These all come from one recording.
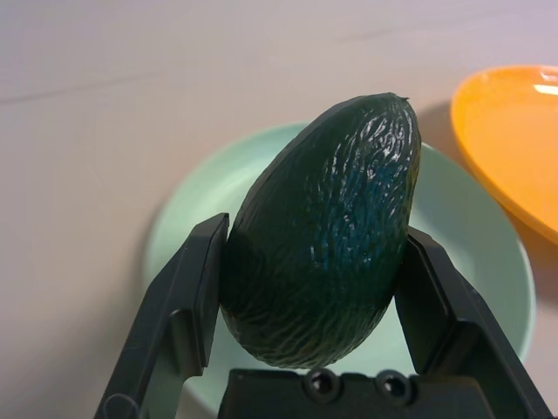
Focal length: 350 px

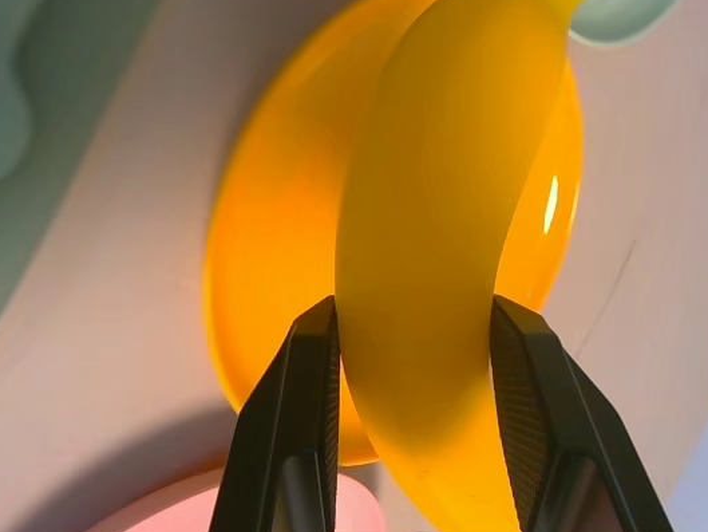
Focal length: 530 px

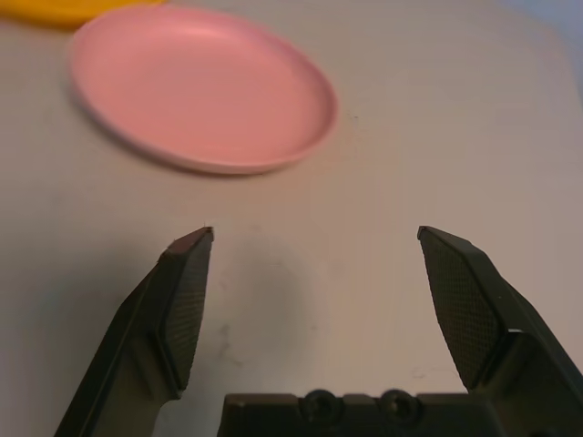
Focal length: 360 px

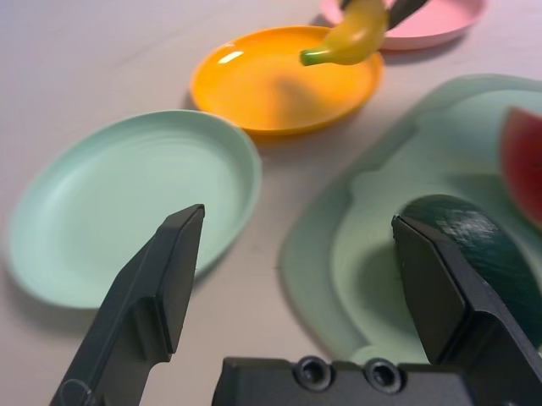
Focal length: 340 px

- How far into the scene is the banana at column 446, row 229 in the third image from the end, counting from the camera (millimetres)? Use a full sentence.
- In camera coordinates, the banana at column 446, row 229 in the third image from the end has a depth of 107 millimetres.
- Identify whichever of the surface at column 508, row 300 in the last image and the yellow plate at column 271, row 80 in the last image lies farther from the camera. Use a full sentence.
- Given the surface at column 508, row 300 in the last image and the yellow plate at column 271, row 80 in the last image, the farther one from the lens is the yellow plate at column 271, row 80 in the last image.
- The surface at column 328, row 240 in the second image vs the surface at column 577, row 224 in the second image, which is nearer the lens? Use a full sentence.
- Comparing the surface at column 328, row 240 in the second image with the surface at column 577, row 224 in the second image, the nearer to the camera is the surface at column 328, row 240 in the second image.
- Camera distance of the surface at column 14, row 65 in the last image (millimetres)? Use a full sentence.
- The distance from the camera to the surface at column 14, row 65 in the last image is 528 millimetres.
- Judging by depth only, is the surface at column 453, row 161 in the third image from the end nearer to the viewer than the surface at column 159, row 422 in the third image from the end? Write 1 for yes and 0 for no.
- 1
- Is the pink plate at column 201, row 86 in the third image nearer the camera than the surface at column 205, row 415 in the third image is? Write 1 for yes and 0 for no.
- 0
